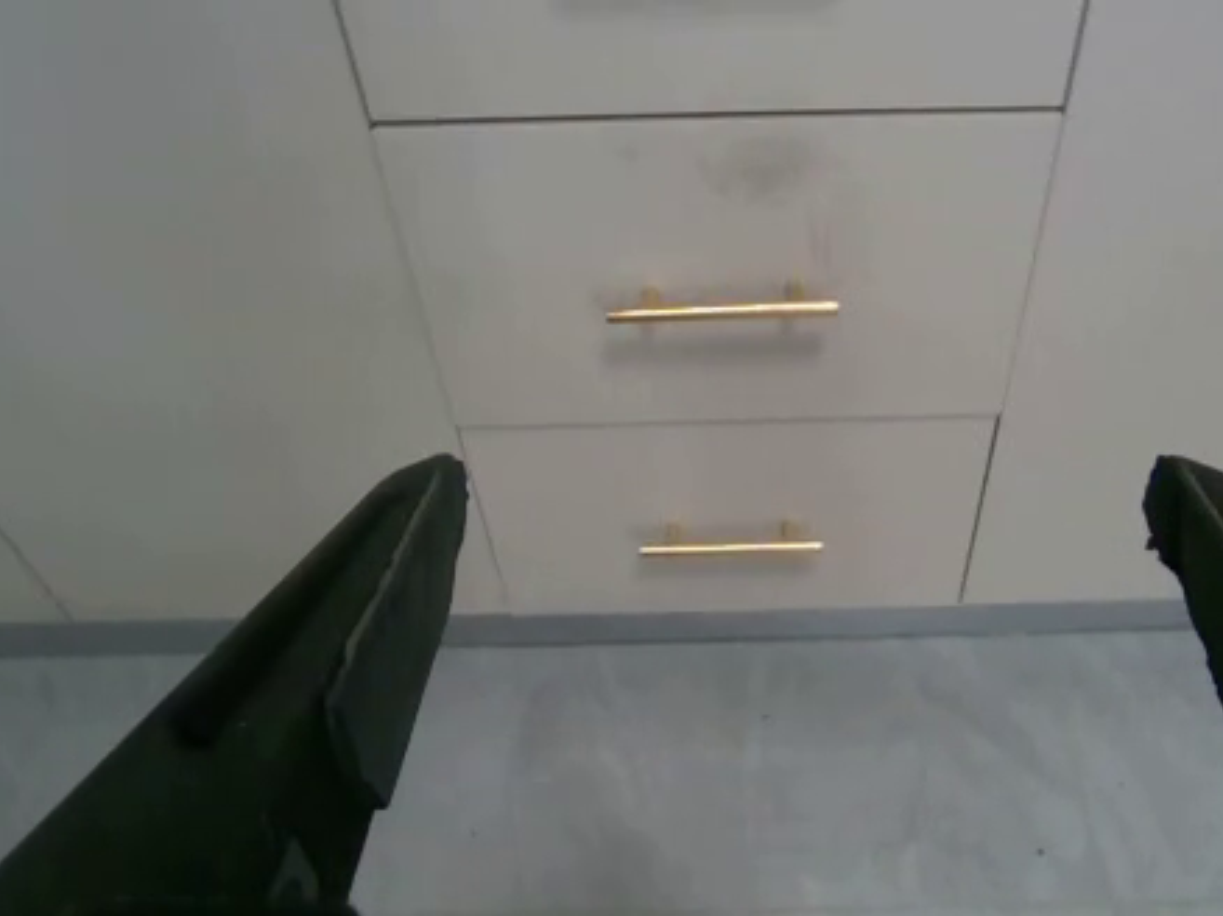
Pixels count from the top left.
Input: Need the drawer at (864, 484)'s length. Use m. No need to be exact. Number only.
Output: 0.36
